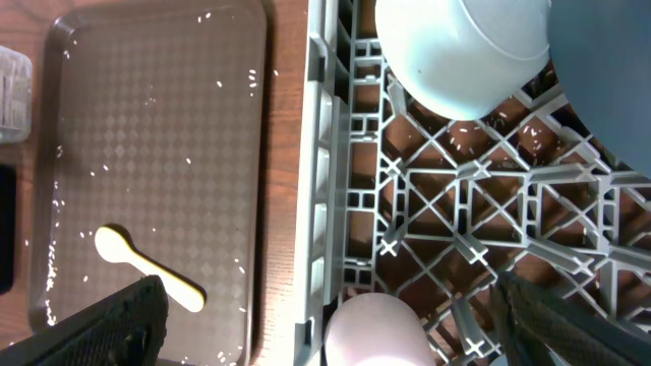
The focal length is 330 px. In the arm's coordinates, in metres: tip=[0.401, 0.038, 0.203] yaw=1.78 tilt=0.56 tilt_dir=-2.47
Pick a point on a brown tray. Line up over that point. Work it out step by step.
Brown tray: at (155, 72)
Going straight down, the gripper lands at: (383, 237)
Gap right in the picture ≈ -0.255 m
Gap up in the picture ≈ 0.174 m
Picture right, in the arm's axes = (cos(yaw), sin(yaw)) = (cos(1.78), sin(1.78)) = (-0.208, 0.978)
Picture up, in the arm's axes = (-sin(yaw), cos(yaw)) = (-0.978, -0.208)
Move = gap right × picture right + gap up × picture up = -0.255 × (-0.208, 0.978) + 0.174 × (-0.978, -0.208) = (-0.117, -0.286) m
Target = tip + move = (0.401, 0.038) + (-0.117, -0.286) = (0.284, -0.248) m
Length of the move = √((-0.117)² + (-0.286)²) = 0.309 m
Lined up before the move (within 0.02 m)? 0.309 ≥ 0.02, so no
